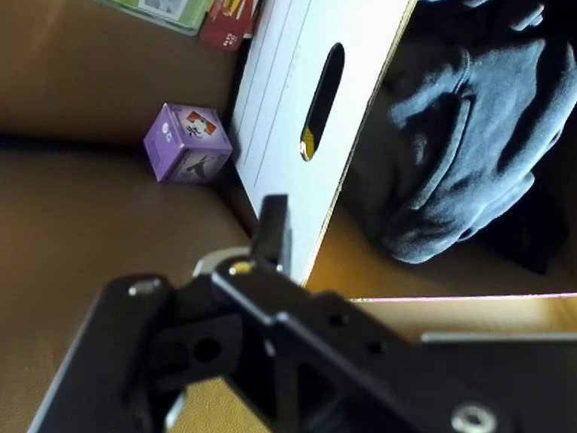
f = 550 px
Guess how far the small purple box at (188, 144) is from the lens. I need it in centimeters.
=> 56.1 cm
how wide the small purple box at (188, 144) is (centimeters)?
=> 9.5 cm
